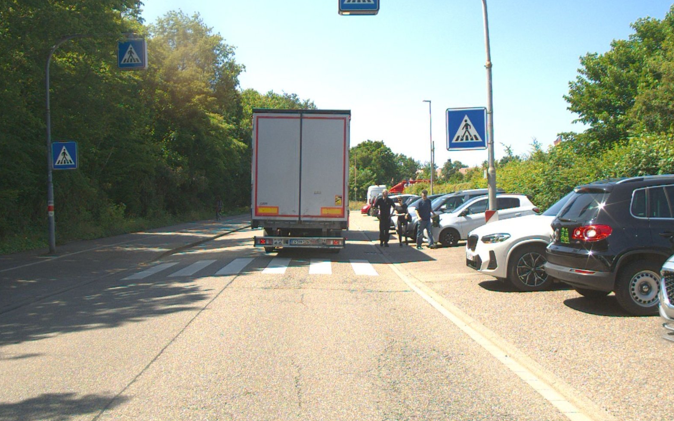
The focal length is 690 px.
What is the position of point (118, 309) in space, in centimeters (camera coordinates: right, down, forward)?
(-320, 139, 1010)

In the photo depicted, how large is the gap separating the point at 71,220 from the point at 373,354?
23.7 metres

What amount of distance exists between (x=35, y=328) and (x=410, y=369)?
527 cm

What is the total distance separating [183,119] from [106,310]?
126 feet

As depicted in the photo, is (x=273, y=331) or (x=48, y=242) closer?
(x=273, y=331)

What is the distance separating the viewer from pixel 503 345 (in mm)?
7538

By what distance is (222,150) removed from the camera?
5832 cm

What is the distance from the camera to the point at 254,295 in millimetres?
11150

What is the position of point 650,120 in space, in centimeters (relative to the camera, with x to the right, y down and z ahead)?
(1045, -287, 2348)

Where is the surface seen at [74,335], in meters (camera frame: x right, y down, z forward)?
(-3.15, 1.43, 8.25)

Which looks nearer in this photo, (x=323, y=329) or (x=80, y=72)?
(x=323, y=329)

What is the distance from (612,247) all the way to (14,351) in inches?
280

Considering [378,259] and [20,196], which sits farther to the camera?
[20,196]

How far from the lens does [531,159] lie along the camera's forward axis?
32.0 meters

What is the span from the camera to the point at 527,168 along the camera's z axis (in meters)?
30.0

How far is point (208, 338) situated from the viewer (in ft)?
25.1

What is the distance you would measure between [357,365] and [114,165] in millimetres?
35586

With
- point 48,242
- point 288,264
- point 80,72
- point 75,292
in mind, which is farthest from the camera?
point 80,72

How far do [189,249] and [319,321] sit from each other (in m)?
15.8

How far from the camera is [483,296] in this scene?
10812 millimetres

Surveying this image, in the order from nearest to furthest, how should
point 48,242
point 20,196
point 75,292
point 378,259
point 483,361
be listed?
1. point 483,361
2. point 75,292
3. point 378,259
4. point 48,242
5. point 20,196

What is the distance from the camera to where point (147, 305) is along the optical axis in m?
10.3

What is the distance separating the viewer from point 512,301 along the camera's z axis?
1025 cm
